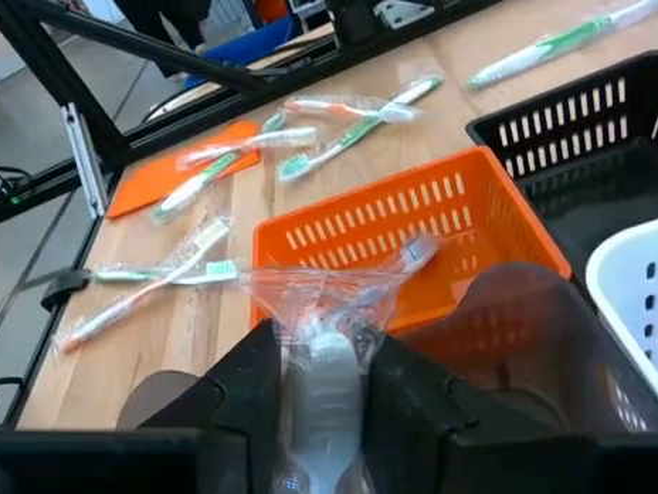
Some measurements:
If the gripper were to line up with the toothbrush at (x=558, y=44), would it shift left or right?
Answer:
Right.
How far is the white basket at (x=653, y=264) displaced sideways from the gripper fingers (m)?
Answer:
0.129m to the right.
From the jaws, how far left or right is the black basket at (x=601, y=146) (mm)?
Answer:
205mm to the right.
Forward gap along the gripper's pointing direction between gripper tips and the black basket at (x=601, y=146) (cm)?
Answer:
20.3cm.
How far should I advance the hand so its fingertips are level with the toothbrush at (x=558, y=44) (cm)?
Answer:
33.6cm.
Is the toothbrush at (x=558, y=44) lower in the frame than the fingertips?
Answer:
No.
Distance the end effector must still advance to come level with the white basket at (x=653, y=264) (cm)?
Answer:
5.7cm.
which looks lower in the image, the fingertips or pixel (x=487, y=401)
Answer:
Pixel (x=487, y=401).
